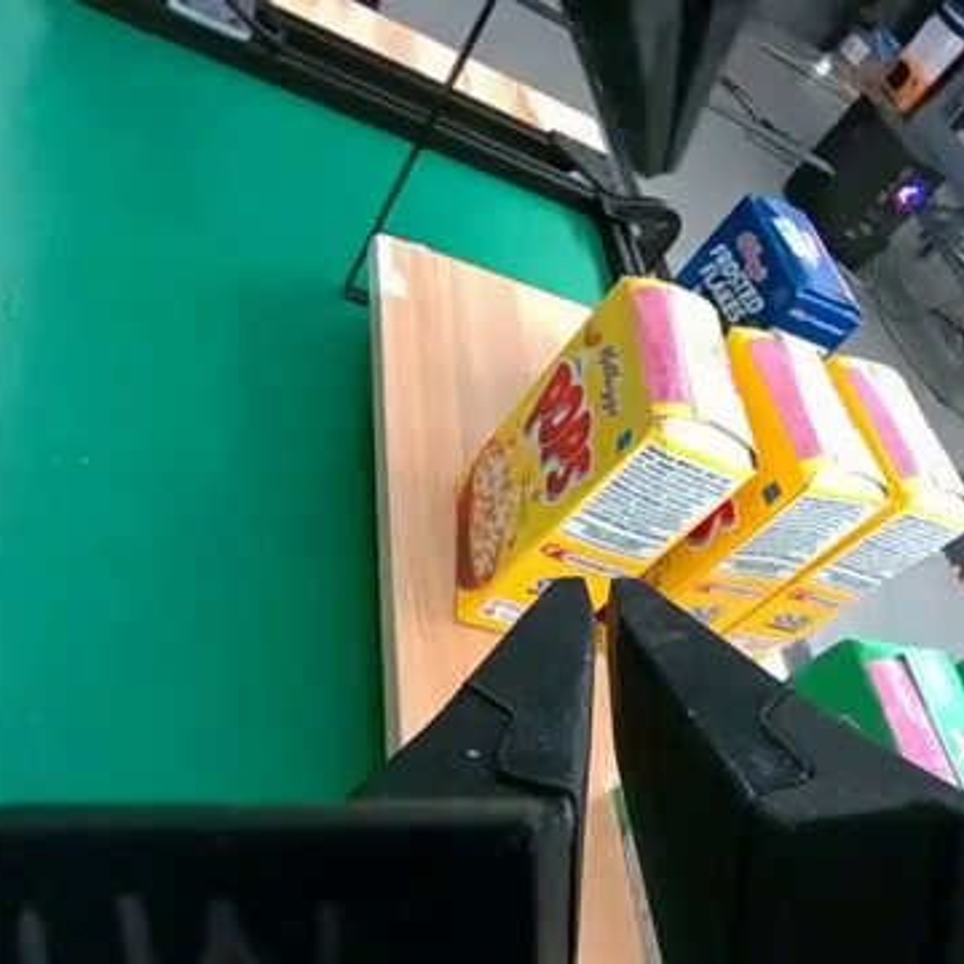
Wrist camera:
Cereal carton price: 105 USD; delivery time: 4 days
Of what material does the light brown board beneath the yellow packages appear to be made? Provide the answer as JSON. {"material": "wood"}
Longest side of the boxes seen at column 606, row 483 — how long? 13.9 cm.
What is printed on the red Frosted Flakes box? The Frosted Flakes box is blue, not red.
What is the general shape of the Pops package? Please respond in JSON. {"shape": "rectangular box"}
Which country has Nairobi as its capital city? Kenya
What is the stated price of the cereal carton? 105 USD
